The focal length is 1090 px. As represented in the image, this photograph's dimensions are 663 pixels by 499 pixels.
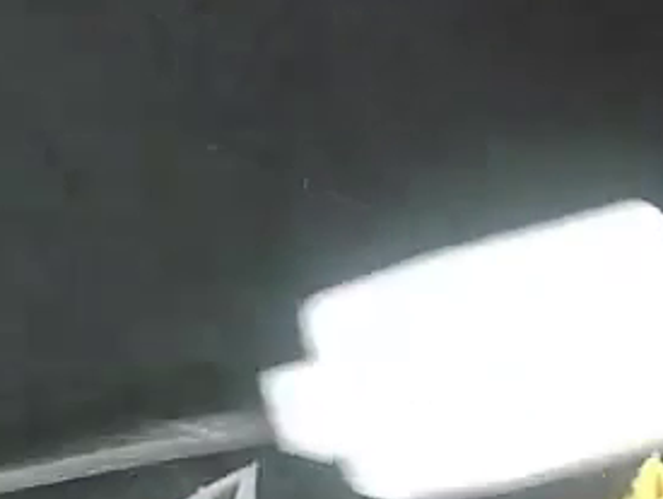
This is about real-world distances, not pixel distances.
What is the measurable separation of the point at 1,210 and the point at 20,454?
37 millimetres

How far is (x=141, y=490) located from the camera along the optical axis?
0.539ft

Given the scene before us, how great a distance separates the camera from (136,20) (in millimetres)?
172

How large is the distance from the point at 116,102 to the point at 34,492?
0.06 metres

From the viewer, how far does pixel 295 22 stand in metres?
0.17

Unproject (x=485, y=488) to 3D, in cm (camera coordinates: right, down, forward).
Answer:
(2.3, 3.6, 16.4)

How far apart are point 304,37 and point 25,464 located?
77mm

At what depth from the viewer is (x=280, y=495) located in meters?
0.16

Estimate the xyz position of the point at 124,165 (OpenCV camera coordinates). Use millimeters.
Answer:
(-31, -13, 169)

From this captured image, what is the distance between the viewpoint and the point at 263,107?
0.559 feet

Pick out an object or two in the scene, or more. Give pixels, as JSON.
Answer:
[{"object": "bright white block", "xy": [505, 360]}]

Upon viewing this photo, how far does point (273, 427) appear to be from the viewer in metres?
0.17

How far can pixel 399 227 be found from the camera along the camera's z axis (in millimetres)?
168

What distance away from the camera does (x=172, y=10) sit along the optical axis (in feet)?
0.56

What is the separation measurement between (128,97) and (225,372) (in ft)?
0.14
